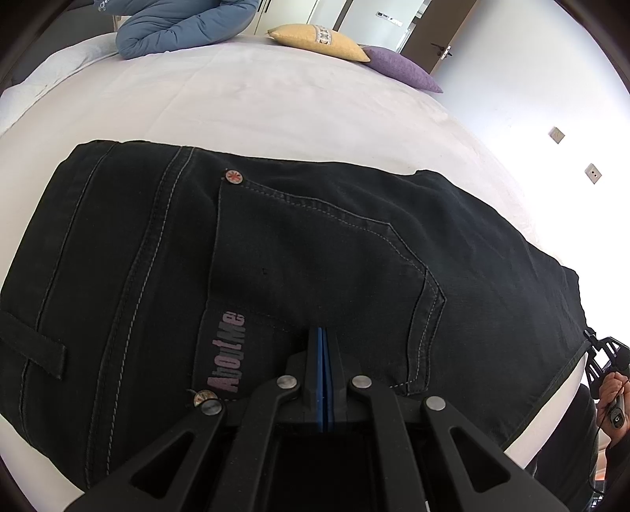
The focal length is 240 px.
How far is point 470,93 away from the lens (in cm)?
136.1

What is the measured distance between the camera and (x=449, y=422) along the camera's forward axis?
5.3 centimetres

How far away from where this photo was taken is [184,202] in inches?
4.61

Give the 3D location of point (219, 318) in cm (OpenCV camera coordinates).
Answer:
(-4.3, 2.2, 10.3)

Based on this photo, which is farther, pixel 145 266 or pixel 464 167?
pixel 464 167

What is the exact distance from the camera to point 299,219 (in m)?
0.124

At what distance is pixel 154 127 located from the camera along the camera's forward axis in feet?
0.568

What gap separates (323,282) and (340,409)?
0.064m

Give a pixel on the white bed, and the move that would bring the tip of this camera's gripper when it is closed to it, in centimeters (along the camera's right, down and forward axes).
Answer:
(275,106), offset (-5.0, -24.4, 12.5)

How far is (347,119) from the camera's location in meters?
0.291

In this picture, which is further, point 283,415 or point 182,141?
point 182,141

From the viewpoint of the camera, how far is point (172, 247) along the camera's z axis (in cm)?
10.9

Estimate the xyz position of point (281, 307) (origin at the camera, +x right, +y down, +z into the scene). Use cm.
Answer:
(-1.5, 1.7, 11.1)

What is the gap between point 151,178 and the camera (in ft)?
0.379

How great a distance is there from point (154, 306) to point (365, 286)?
0.106 meters

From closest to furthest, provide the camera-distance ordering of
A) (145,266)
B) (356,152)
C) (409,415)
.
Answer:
(409,415) → (145,266) → (356,152)

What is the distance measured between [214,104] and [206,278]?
0.242 meters

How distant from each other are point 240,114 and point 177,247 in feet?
0.649
